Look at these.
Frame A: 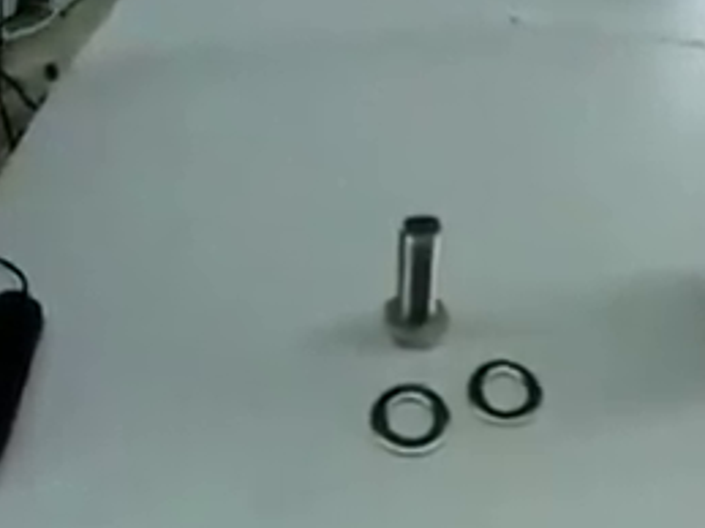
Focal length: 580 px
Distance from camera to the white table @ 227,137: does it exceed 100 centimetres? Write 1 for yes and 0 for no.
0

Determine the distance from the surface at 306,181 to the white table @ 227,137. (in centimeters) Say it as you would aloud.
Nine centimetres

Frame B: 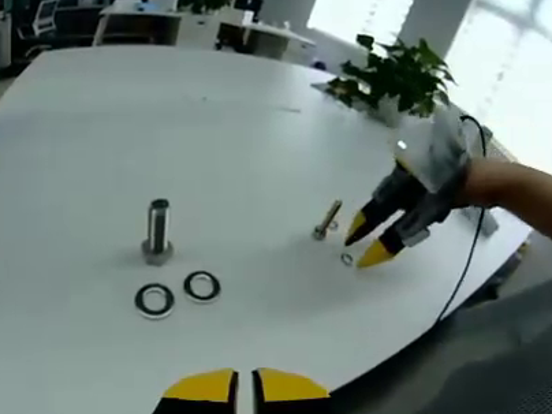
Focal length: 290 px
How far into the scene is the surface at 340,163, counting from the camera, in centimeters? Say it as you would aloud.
Fifty-eight centimetres

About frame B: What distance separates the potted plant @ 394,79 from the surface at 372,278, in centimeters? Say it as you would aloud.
Eighty-six centimetres

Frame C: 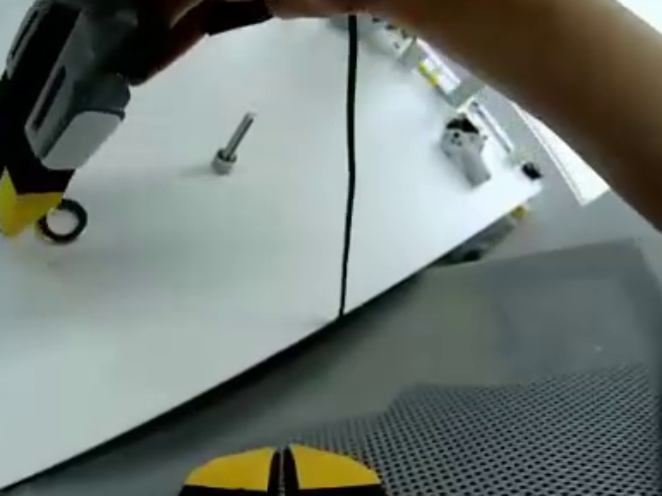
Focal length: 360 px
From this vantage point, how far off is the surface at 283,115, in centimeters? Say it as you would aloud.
Forty-two centimetres

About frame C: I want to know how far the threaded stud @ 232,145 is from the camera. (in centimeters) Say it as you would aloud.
Twenty-nine centimetres

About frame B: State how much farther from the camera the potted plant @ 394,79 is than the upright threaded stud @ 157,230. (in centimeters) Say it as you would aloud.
Sixty-nine centimetres

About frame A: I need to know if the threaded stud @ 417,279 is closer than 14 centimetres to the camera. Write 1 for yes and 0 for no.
0

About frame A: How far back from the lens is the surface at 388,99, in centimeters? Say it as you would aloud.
Forty-six centimetres

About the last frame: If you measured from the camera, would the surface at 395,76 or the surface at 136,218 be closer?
The surface at 136,218

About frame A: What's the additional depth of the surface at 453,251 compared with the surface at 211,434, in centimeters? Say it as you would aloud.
Seven centimetres

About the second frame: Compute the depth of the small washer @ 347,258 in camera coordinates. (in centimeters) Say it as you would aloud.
Thirty-seven centimetres

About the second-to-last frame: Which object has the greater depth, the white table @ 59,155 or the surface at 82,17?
The surface at 82,17

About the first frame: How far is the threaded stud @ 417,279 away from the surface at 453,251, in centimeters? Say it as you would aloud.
Eight centimetres

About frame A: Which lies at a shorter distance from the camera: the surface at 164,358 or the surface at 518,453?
The surface at 518,453

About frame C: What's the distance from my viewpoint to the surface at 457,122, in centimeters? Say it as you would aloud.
Eighty-three centimetres

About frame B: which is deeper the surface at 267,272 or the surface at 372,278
The surface at 372,278

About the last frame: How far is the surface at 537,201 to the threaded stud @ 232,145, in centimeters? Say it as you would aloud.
One hundred fifty-six centimetres

